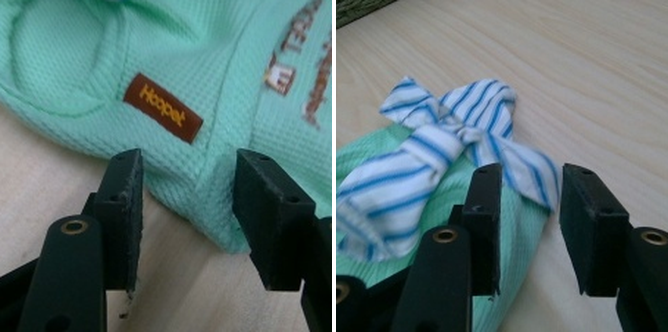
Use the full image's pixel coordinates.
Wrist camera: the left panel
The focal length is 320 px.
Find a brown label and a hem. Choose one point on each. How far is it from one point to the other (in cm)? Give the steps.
Brown label: at (163, 106), depth ≈ 10.0 cm
Hem: at (203, 200), depth ≈ 9.4 cm
Difference across the image ≈ 3.1 cm
Depth difference = 10.0 − 9.4 = 0.6 cm
Straight-line distance = √(difference across the image² + depth difference²) = √(3.1² + 0.6²) = 3.2 cm
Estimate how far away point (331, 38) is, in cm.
14.5
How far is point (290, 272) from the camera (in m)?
0.073
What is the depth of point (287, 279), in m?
0.074
